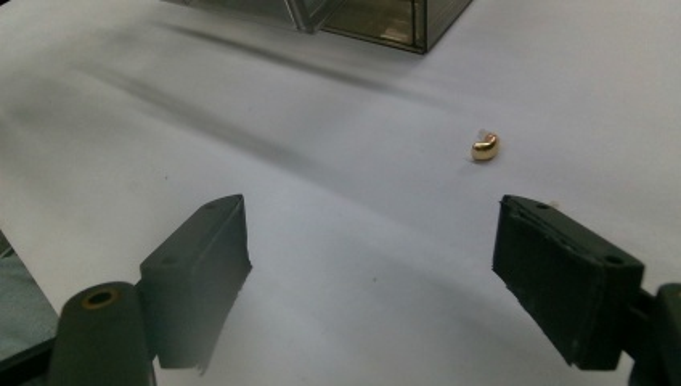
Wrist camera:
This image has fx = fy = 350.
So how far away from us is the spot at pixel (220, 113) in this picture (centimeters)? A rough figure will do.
It's 22 cm away.
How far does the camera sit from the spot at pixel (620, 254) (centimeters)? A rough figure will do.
Maybe 6 cm.
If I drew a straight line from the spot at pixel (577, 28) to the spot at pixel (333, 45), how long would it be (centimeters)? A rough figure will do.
roughly 14 cm
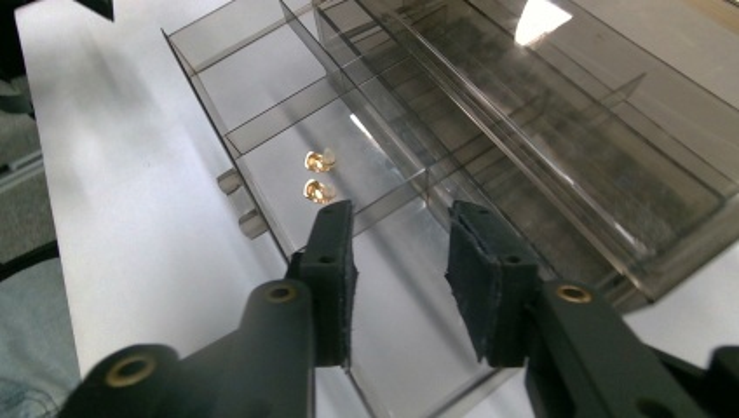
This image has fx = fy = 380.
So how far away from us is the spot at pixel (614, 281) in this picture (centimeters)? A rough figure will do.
It's 12 cm away.
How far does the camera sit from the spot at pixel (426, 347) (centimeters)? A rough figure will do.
Maybe 20 cm.
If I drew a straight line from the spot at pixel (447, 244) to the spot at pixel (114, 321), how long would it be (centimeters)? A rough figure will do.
roughly 20 cm
